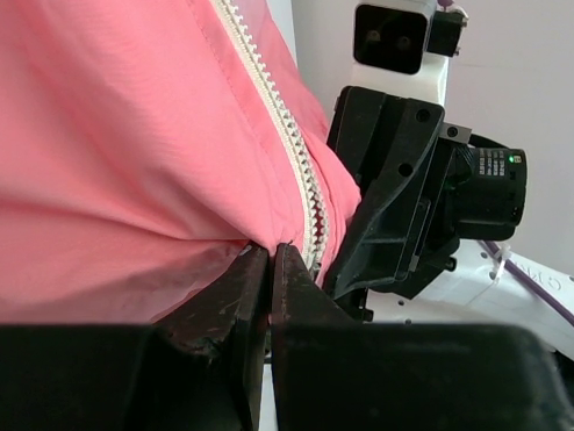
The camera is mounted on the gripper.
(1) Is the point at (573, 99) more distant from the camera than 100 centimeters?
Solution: no
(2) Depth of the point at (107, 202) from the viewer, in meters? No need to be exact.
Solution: 0.14 meters
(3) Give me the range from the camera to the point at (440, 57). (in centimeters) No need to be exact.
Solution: 26 centimeters
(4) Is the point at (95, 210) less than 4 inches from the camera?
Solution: no
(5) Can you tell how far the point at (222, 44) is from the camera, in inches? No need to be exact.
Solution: 6 inches
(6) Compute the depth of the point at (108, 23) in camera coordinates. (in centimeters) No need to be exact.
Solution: 12 centimeters
